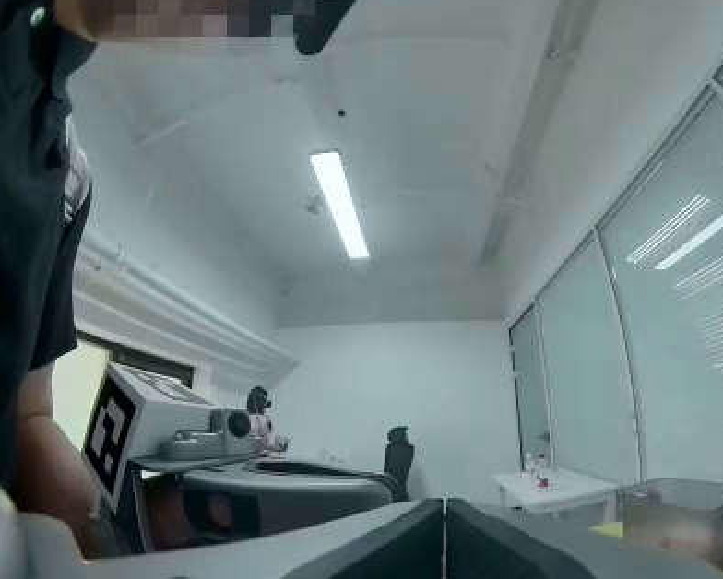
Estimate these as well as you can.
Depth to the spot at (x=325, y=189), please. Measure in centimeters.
About 207.4 centimeters
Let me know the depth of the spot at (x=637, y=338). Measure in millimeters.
About 966 millimeters
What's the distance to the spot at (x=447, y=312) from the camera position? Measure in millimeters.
About 3467 millimeters
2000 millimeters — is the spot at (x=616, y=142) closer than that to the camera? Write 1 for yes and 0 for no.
1
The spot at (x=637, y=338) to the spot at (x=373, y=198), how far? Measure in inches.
About 103.8 inches
